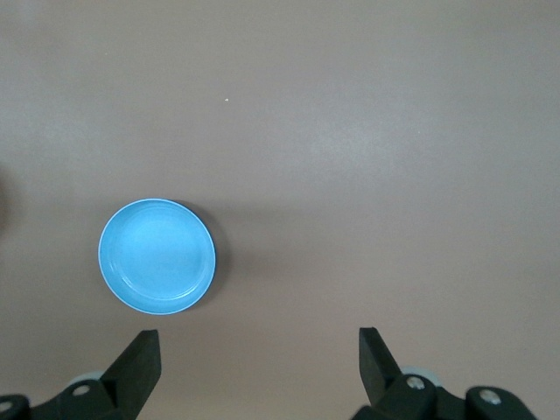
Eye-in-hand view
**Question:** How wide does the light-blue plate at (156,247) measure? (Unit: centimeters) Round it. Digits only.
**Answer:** 19

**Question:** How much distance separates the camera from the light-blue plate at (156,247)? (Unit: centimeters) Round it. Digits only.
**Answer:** 57

